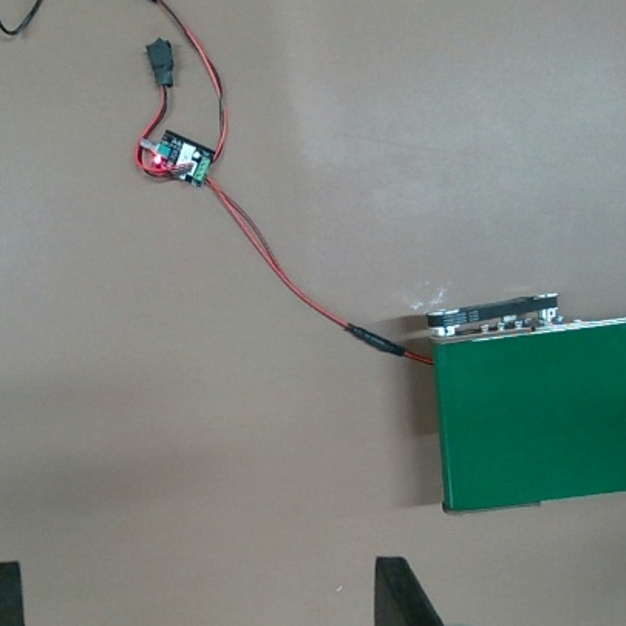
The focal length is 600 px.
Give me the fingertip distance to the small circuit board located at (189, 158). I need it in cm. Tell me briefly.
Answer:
Close to 44.2 centimetres.
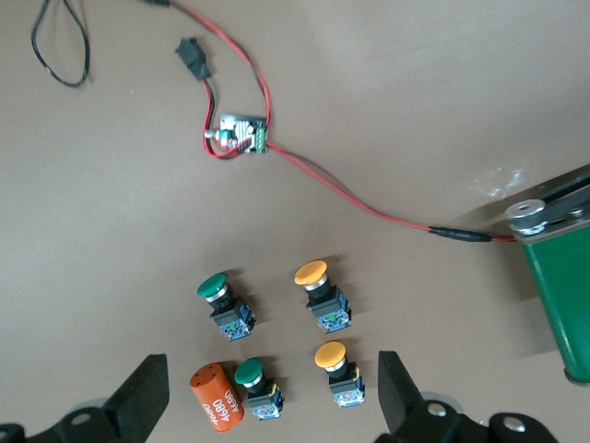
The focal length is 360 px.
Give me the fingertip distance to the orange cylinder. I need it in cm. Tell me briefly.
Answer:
Close to 34.4 centimetres.
